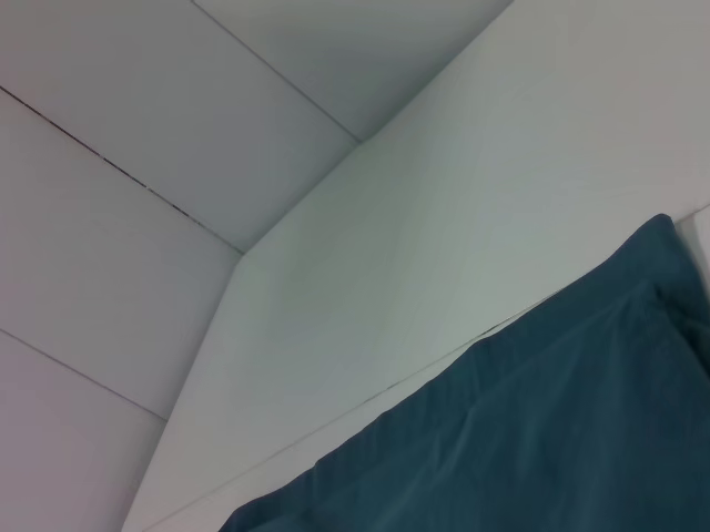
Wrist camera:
**Question:** Calculate the distance from the spot at pixel (77, 197) to the spot at pixel (21, 75). Report lengths in inches.
**Answer:** 8.7 inches.

**Question:** What depth would a depth sensor at the camera report for the spot at pixel (124, 488) in inches?
**Answer:** 39.2 inches.

**Question:** Give me the depth of the spot at pixel (139, 197). Report lengths in inches.
**Answer:** 49.5 inches.

**Question:** Find the depth of the spot at pixel (404, 99). Report lengths in inches.
**Answer:** 41.0 inches.

